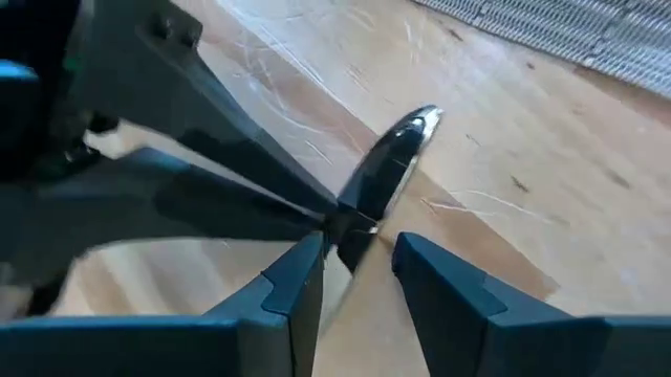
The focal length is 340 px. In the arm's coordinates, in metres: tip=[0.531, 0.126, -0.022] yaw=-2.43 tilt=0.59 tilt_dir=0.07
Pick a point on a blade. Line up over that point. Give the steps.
Blade: pixel (383, 179)
Where the gripper would land: (369, 246)
Gap right in the picture ≈ 0.010 m
Gap up in the picture ≈ 0.021 m
Picture right, in the arm's axes = (cos(yaw), sin(yaw)) = (cos(-2.43), sin(-2.43)) = (-0.757, -0.653)
Picture up, in the arm's axes = (-sin(yaw), cos(yaw)) = (0.653, -0.757)
Move = gap right · picture right + gap up · picture up = 0.010 · (-0.757, -0.653) + 0.021 · (0.653, -0.757) = (0.006, -0.022) m
Target = tip + move = (0.531, 0.126) + (0.006, -0.022) = (0.537, 0.104) m
Distance to move = √(0.006² + (-0.022)²) = 0.023 m
Lined up to begin with (within 0.02 m)? 0.023 ≥ 0.02, so no
